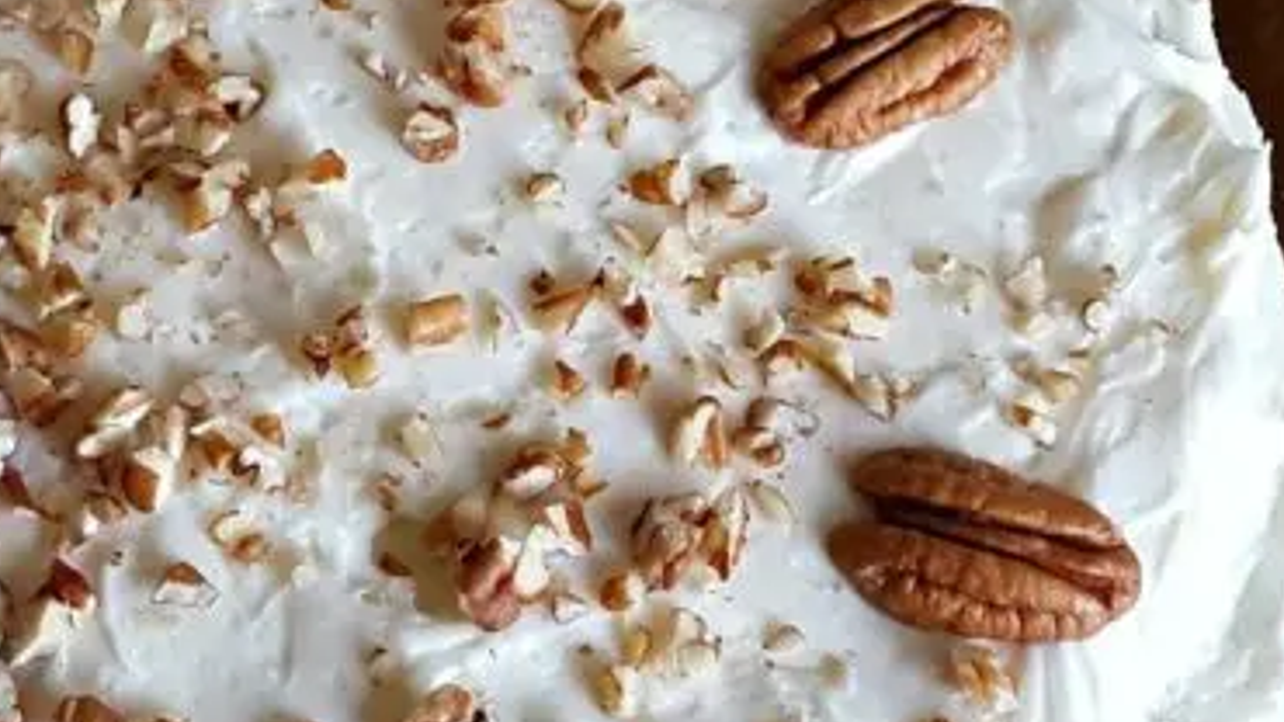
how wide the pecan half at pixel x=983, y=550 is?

1.8 centimetres

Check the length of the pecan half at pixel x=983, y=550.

3.2 centimetres

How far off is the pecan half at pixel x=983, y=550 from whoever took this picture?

50.6 centimetres

